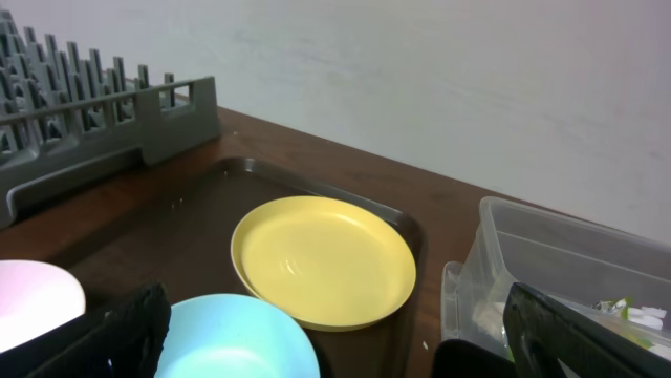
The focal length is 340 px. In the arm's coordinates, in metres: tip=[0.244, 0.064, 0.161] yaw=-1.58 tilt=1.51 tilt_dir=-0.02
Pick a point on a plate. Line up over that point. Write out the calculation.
Plate: pixel (325, 263)
Going straight down, the gripper lands: below the image
Offset right in the image ≈ 0.013 m
Offset up in the image ≈ 0.206 m
Image right, in the arm's axes = (cos(yaw), sin(yaw)) = (cos(-1.58), sin(-1.58)) = (-0.009, -1.000)
Image up, in the arm's axes = (-sin(yaw), cos(yaw)) = (1.000, -0.009)
Move = offset right × image right + offset up × image up = 0.013 × (-0.009, -1.000) + 0.206 × (1.000, -0.009) = (0.206, -0.015) m
Target = tip + move = (0.244, 0.064) + (0.206, -0.015) = (0.450, 0.049) m
Length of the move = √(0.206² + (-0.015)²) = 0.207 m
Lined up already (within 0.02 m)? 0.207 ≥ 0.02, so no
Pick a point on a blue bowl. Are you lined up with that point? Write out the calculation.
Blue bowl: pixel (234, 337)
Going straight down, the gripper lands: below the image
Offset right in the image ≈ -0.052 m
Offset up in the image ≈ 0.097 m
Image right, in the arm's axes = (cos(yaw), sin(yaw)) = (cos(-1.58), sin(-1.58)) = (-0.009, -1.000)
Image up, in the arm's axes = (-sin(yaw), cos(yaw)) = (1.000, -0.009)
Move = offset right × image right + offset up × image up = -0.052 × (-0.009, -1.000) + 0.097 × (1.000, -0.009) = (0.097, 0.051) m
Target = tip + move = (0.244, 0.064) + (0.097, 0.051) = (0.341, 0.115) m
Length of the move = √(0.097² + 0.051²) = 0.110 m
Lined up (within 0.02 m)? 0.110 ≥ 0.02, so no
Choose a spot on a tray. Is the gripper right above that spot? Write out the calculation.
Tray: pixel (164, 245)
Going straight down, the gripper lands: below the image
Offset right in the image ≈ -0.148 m
Offset up in the image ≈ 0.199 m
Image right, in the arm's axes = (cos(yaw), sin(yaw)) = (cos(-1.58), sin(-1.58)) = (-0.009, -1.000)
Image up, in the arm's axes = (-sin(yaw), cos(yaw)) = (1.000, -0.009)
Move = offset right × image right + offset up × image up = -0.148 × (-0.009, -1.000) + 0.199 × (1.000, -0.009) = (0.200, 0.146) m
Target = tip + move = (0.244, 0.064) + (0.200, 0.146) = (0.444, 0.210) m
Length of the move = √(0.200² + 0.146²) = 0.248 m
Lined up (within 0.02 m)? 0.248 ≥ 0.02, so no
